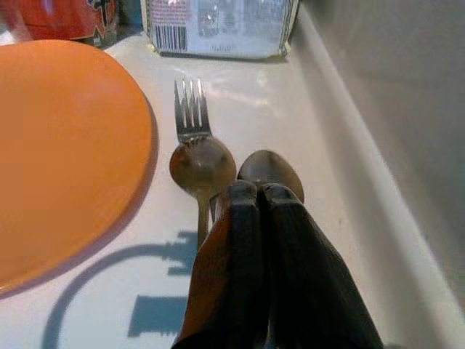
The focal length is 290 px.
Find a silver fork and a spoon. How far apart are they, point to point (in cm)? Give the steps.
Silver fork: pixel (191, 113), depth ≈ 24.2 cm
Spoon: pixel (264, 167), depth ≈ 20.3 cm
Gap across the image ≈ 7.2 cm
Depth gap = 24.2 − 20.3 = 3.9 cm
Distance = √(gap across the image² + depth gap²) = √(7.2² + 3.9²) = 8.2 cm
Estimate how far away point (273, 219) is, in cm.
7.4
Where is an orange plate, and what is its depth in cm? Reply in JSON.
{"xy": [76, 121], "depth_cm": 21.3}
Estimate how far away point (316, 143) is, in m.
0.226
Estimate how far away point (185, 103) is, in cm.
25.2
